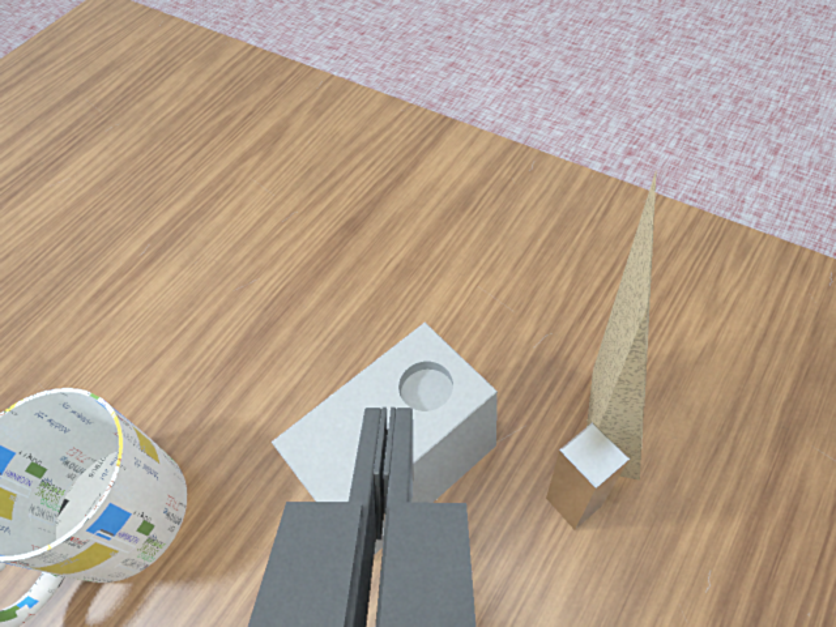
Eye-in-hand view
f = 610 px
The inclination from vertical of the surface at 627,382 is 0 degrees.
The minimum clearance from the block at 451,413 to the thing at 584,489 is 35mm.
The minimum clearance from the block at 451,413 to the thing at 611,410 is 44mm.
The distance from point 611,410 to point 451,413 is 64mm.
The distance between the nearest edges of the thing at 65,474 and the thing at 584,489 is 180mm.
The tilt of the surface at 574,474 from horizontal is 89 degrees.
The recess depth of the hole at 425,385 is 8mm.
